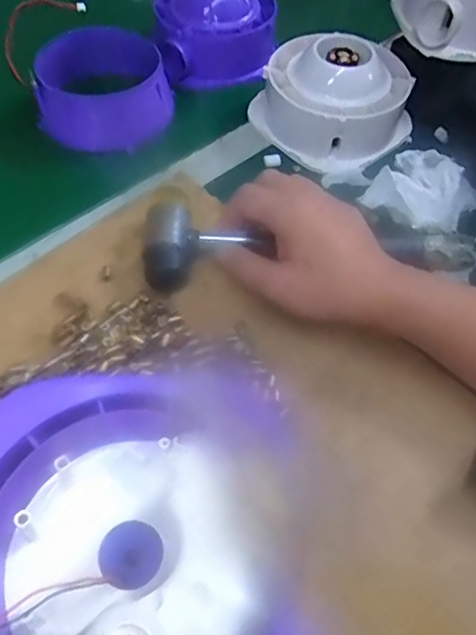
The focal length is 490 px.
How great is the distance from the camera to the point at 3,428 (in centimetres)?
20.4

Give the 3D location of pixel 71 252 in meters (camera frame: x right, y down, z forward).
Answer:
(-0.125, -0.049, 0.370)

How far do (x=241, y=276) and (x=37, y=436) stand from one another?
182 mm

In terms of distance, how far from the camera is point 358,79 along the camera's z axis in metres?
0.437

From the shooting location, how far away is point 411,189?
0.399m

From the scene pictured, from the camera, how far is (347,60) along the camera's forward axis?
431 millimetres

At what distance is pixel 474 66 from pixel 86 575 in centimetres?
46.3

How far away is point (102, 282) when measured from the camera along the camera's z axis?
1.166ft

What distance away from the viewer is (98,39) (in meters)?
0.474

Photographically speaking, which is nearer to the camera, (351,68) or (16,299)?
(16,299)

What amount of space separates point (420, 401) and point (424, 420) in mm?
13

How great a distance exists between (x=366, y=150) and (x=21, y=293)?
32.6 cm

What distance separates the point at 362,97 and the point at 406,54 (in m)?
0.069

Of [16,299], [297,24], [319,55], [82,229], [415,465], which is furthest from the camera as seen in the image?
[297,24]

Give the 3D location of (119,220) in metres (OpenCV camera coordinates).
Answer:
(-0.094, -0.077, 0.388)

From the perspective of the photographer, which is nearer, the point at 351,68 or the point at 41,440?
the point at 41,440

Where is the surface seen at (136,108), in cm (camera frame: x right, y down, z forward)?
(-9.6, -19.8, 46.5)

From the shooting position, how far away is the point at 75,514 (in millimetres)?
215

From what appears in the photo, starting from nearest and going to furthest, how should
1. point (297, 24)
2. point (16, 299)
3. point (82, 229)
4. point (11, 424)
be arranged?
point (11, 424), point (16, 299), point (82, 229), point (297, 24)

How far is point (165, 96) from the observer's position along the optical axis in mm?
472

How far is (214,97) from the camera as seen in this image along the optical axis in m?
0.551

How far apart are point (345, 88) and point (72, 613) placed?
434 mm

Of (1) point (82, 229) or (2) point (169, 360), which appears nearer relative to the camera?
(2) point (169, 360)
